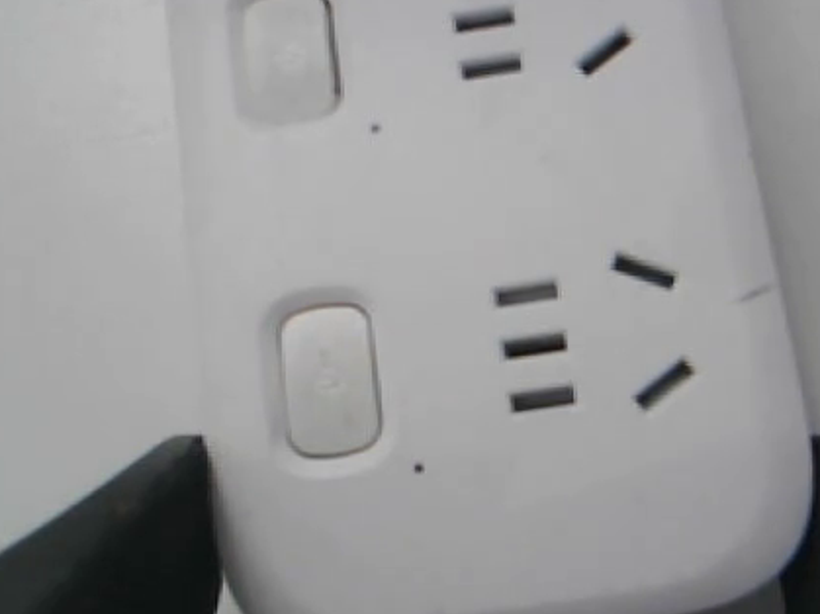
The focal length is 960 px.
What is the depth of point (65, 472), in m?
0.145
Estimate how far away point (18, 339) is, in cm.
14.9
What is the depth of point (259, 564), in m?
0.107
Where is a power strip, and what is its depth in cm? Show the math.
Location: (501, 415)
Edge pixels: (195, 267), (763, 216)
Size in pixels = sqrt((763 - 195)**2 + (267 - 216)**2) = 570 px
Physical size ~ 6.7 cm
Depth = focal length * physical size / size in pixels = 960 * 6.7 / 570 = 11.3 cm
